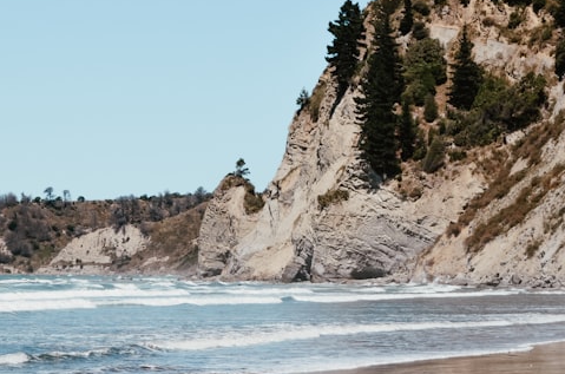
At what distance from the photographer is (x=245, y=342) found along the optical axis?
24220mm

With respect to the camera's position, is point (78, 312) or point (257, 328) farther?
point (78, 312)

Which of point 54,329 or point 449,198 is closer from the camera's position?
point 54,329

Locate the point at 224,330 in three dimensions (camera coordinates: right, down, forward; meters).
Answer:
(-1.41, 3.49, 27.69)

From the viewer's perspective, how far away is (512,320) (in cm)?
2961

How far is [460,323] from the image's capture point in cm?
2884

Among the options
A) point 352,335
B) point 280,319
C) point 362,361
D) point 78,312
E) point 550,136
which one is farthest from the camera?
point 550,136

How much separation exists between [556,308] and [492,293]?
15.6 meters

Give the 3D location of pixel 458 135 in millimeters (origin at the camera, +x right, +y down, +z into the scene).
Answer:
(11778, -3487, 76147)

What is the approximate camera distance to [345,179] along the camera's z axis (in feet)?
260

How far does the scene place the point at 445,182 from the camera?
74.1m

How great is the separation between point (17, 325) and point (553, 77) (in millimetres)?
53154

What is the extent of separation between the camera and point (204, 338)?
25272 millimetres

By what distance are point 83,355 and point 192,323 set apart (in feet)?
33.4

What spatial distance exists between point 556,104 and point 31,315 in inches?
1748

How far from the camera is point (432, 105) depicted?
79490mm

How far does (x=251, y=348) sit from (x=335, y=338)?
10.1 feet

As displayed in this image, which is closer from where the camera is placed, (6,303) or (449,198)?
(6,303)

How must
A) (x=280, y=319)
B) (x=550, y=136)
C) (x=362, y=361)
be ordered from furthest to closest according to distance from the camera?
(x=550, y=136) → (x=280, y=319) → (x=362, y=361)

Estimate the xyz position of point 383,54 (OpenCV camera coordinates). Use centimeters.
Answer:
(704, -917, 7857)

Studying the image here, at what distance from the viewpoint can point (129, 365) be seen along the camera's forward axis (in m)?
19.5

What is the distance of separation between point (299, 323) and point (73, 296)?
92.2ft

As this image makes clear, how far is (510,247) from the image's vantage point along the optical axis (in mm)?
61666
